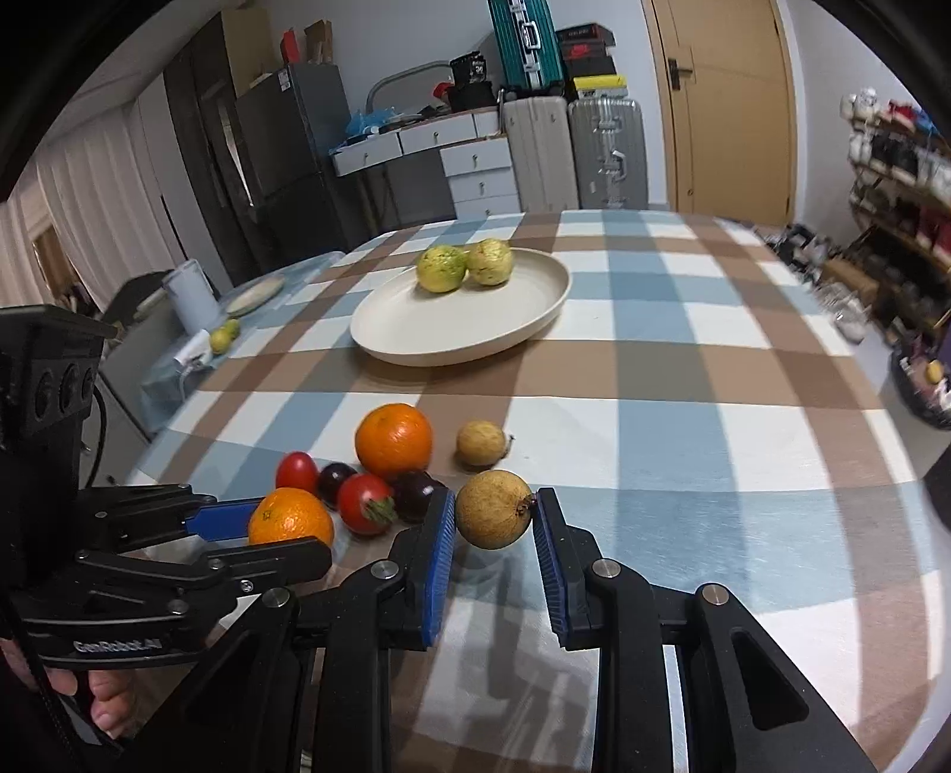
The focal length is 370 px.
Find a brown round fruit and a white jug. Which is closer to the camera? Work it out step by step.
Brown round fruit: pixel (494, 510), depth ≈ 11.8 cm
White jug: pixel (191, 298), depth ≈ 80.6 cm
Compare the depths: 11.8 < 80.6
Closer: brown round fruit
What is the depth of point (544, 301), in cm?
30.7
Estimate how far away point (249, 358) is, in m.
0.37
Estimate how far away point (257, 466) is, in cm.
23.0
